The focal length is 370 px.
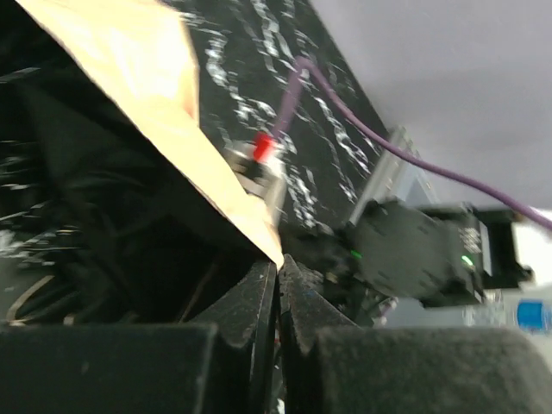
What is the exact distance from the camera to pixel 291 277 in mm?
109

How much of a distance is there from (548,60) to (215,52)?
448 mm

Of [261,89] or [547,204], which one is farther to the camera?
[547,204]

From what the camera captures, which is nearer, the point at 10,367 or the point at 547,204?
the point at 10,367

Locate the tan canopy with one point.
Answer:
[181,112]

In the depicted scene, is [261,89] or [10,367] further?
[261,89]

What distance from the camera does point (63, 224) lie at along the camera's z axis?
0.29 m

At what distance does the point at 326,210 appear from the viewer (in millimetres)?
516

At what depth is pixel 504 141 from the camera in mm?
608

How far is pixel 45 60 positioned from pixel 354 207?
1.421 feet

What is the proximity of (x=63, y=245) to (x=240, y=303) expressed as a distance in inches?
9.86

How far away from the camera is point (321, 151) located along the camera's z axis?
1.732 feet

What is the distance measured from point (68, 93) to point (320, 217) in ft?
1.13

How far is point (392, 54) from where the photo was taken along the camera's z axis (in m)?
0.59

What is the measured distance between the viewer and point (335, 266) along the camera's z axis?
0.965 ft

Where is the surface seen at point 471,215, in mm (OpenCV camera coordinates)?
(156, 7, 294)

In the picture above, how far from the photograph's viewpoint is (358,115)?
609 millimetres

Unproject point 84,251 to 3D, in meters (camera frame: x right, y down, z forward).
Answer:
(-0.146, 0.034, 0.285)
